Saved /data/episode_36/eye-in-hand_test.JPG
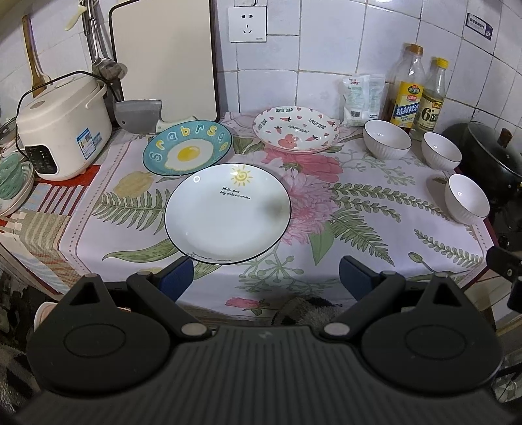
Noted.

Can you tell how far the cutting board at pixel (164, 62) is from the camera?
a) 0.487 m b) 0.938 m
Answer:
a) 0.487 m
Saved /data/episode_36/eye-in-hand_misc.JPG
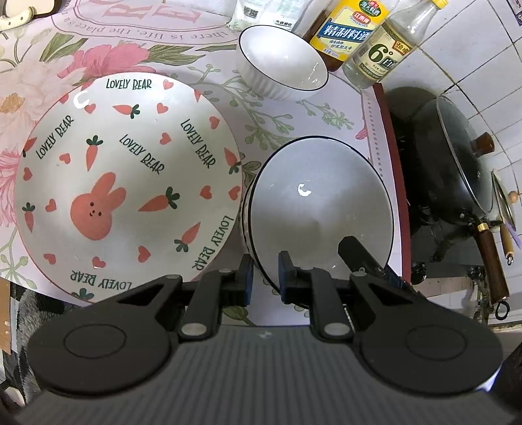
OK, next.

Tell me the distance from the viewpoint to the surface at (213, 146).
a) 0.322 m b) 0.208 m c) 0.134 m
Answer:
b) 0.208 m
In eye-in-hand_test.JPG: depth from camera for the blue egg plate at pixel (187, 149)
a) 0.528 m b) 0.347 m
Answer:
a) 0.528 m
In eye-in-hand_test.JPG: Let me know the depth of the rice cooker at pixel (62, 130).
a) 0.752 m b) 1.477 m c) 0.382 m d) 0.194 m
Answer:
c) 0.382 m
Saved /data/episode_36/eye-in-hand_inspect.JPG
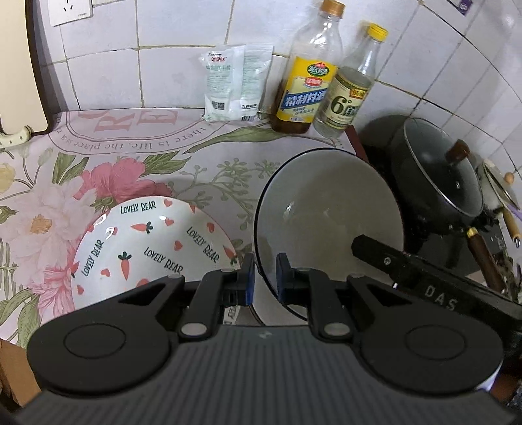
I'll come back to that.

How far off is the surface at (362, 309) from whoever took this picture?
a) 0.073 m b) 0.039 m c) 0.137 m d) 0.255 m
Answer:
a) 0.073 m
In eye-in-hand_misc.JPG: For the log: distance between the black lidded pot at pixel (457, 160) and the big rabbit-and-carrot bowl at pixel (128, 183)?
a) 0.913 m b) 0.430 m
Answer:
b) 0.430 m
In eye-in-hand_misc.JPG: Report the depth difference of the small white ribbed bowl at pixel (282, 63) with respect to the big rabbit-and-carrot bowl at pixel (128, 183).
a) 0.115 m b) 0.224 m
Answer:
a) 0.115 m
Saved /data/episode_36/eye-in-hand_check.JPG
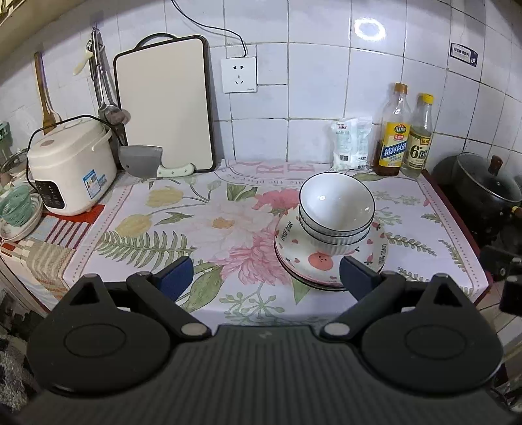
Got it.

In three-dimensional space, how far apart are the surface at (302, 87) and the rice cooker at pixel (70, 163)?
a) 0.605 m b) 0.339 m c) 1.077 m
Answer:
a) 0.605 m
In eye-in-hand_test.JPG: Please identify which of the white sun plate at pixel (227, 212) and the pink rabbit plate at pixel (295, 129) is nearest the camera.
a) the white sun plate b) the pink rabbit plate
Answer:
a) the white sun plate
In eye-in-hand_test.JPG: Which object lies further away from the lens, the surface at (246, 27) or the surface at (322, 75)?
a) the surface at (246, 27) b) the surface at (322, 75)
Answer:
b) the surface at (322, 75)
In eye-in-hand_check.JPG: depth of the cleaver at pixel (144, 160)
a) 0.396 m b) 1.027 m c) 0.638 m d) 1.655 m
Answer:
c) 0.638 m
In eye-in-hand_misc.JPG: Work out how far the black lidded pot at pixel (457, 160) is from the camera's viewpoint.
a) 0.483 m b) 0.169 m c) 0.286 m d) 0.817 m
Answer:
c) 0.286 m
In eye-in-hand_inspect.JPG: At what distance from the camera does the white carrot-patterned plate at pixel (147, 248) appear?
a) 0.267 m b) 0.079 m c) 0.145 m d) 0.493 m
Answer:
a) 0.267 m
